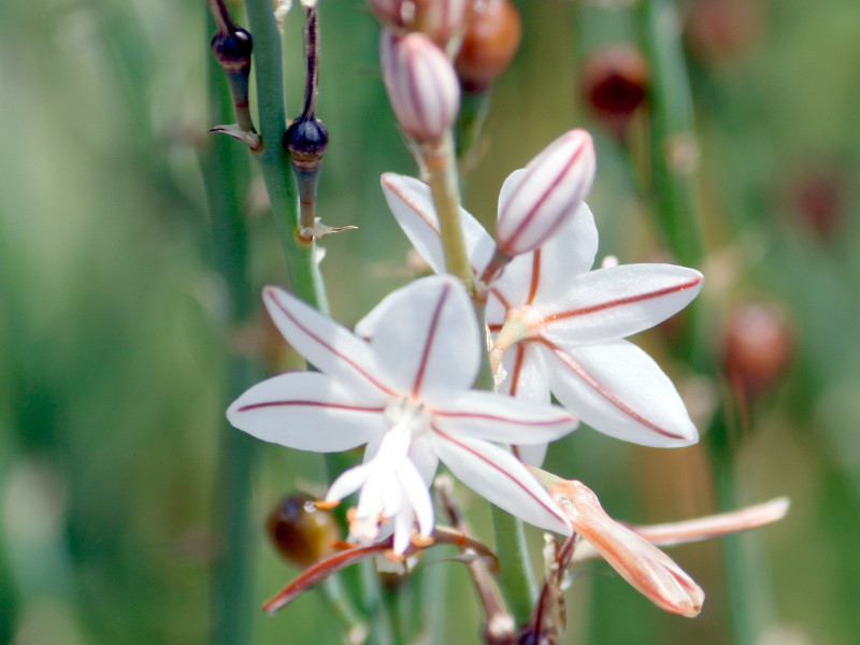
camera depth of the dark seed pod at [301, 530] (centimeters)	9.0
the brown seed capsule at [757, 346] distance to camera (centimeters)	11.3
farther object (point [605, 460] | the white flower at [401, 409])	point [605, 460]
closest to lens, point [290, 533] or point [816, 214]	point [290, 533]
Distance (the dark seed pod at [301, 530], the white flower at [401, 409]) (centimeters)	2.4
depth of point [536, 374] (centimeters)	7.9
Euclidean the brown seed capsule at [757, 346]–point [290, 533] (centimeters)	4.6
